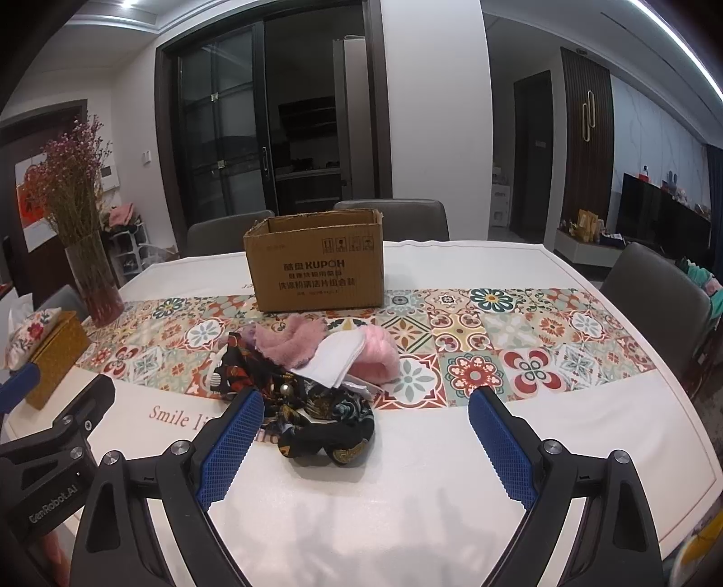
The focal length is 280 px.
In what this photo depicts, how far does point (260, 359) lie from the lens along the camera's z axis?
0.329 meters

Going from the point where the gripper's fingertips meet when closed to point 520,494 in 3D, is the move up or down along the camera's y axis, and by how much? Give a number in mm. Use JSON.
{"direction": "down", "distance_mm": 18}

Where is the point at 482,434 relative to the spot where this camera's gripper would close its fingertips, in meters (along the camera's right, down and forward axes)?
(0.044, 0.011, -0.035)

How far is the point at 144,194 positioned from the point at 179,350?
191.0 centimetres

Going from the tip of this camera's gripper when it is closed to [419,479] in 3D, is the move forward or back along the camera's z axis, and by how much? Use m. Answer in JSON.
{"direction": "forward", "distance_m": 0.105}

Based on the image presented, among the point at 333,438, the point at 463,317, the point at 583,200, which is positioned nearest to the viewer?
the point at 333,438

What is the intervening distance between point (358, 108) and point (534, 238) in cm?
250.4

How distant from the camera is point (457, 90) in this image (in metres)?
1.103

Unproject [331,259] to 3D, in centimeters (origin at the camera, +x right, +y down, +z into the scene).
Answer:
(-5.6, -8.3, 44.3)

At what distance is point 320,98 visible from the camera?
2.696m

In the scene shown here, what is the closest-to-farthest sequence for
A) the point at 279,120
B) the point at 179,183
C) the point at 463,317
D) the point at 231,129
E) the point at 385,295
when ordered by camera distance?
the point at 463,317
the point at 385,295
the point at 231,129
the point at 179,183
the point at 279,120

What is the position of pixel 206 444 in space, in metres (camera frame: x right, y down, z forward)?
(-0.049, 0.041, 0.068)

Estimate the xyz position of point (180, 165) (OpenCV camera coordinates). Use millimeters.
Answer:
(-1318, -1037, 1449)

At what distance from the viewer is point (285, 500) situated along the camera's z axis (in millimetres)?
218

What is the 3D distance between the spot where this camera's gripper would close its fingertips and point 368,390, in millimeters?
198

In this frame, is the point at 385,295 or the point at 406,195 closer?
the point at 385,295

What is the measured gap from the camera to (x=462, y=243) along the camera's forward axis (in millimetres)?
774

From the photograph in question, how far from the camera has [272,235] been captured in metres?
0.418

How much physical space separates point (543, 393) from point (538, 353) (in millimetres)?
84

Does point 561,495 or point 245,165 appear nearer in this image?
point 561,495

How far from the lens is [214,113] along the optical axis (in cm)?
127.7

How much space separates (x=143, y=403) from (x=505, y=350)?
56.2cm

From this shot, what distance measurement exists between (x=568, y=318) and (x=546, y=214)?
2.769 metres

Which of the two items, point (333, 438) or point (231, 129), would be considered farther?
point (231, 129)

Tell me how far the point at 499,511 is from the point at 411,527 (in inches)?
3.39

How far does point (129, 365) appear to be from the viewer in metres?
0.381

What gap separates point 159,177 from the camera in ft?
4.566
